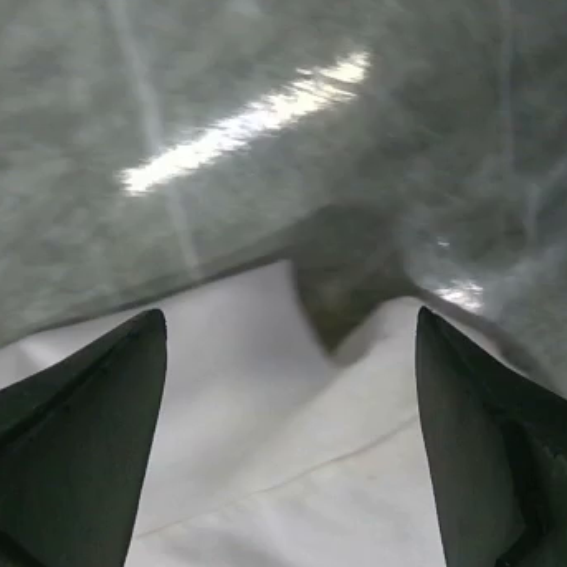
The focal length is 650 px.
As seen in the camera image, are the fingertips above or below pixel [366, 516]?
Above.
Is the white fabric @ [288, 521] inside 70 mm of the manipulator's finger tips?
No.
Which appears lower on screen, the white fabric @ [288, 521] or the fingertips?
The white fabric @ [288, 521].
